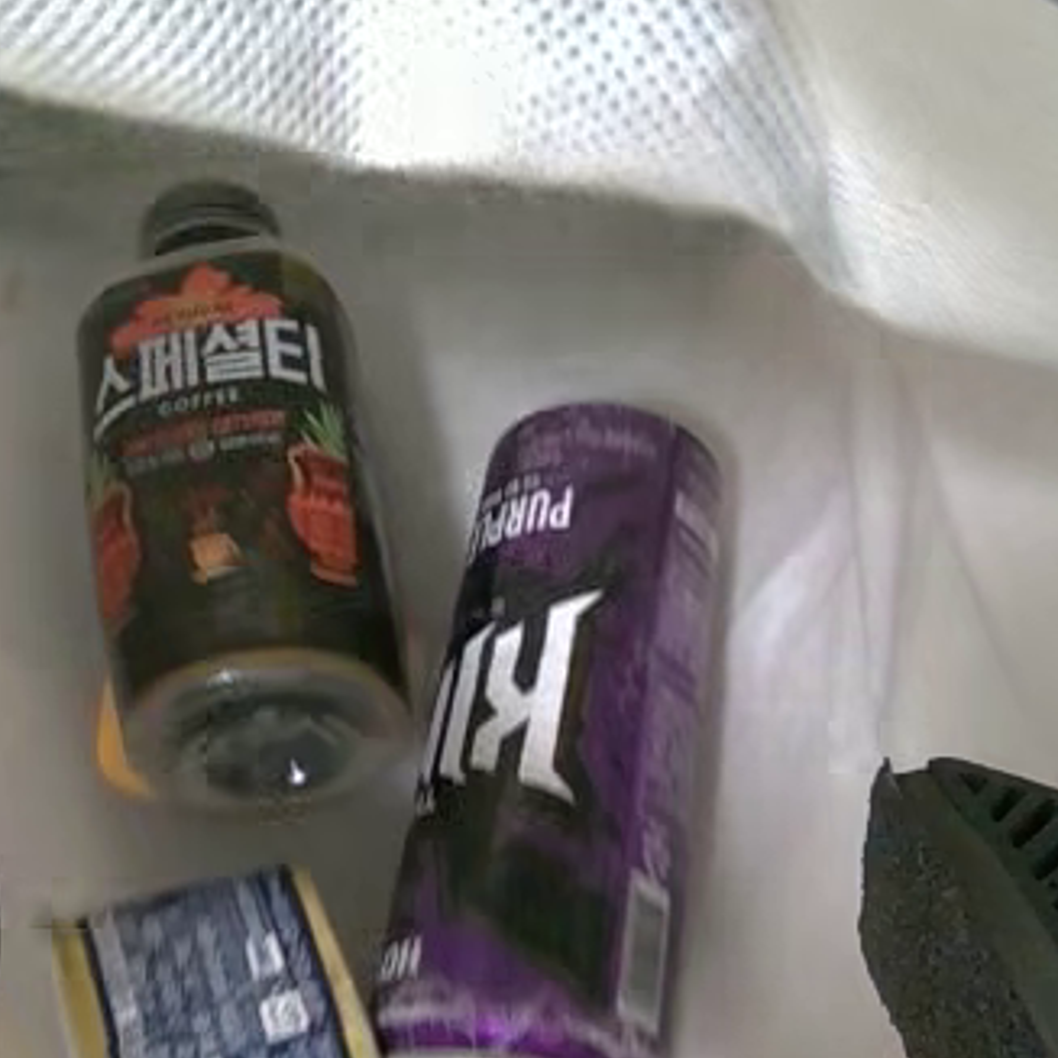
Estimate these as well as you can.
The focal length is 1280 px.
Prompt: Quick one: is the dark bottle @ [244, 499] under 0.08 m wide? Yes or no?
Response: yes

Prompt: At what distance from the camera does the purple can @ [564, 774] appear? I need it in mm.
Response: about 238 mm

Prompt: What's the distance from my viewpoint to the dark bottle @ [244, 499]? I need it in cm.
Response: about 26.3 cm

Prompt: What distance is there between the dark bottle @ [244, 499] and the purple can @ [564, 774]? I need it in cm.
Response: about 8.9 cm

